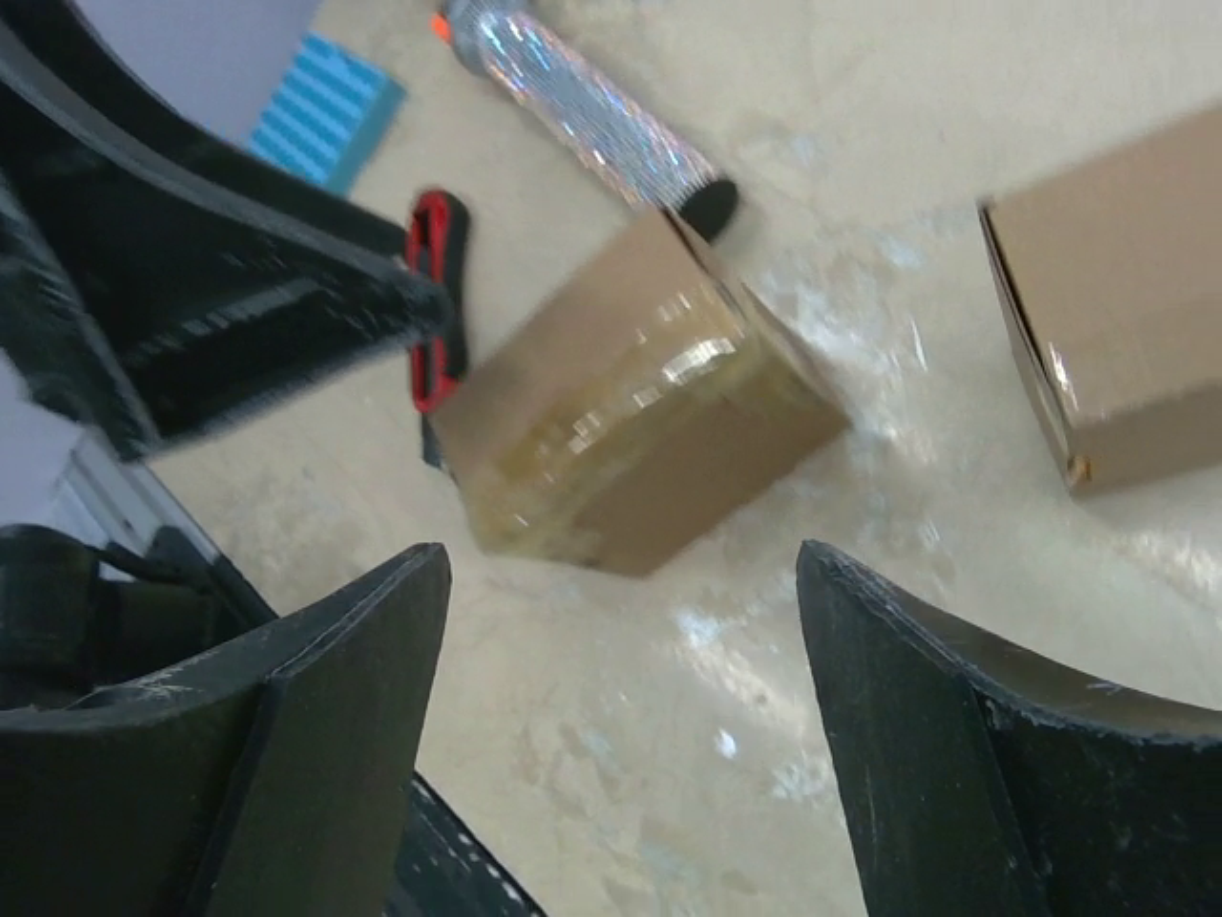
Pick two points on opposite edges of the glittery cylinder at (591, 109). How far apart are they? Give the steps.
Actual size: about 3.6 cm
Edges: (563, 141), (613, 84)
Size in the image = sqrt((613 - 563)^2 + (141 - 84)^2) = 76 px
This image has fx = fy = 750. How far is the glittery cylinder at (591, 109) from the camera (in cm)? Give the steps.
Distance = focal length * actual size / size in the image = 750 * 3.6 / 76 = 35.5 cm
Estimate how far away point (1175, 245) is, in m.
0.156
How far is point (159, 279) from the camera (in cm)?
16.9
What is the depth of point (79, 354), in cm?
15.7
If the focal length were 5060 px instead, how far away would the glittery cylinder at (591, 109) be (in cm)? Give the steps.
Distance = focal length * actual size / size in the image = 5060 * 3.6 / 76 = 239.7 cm
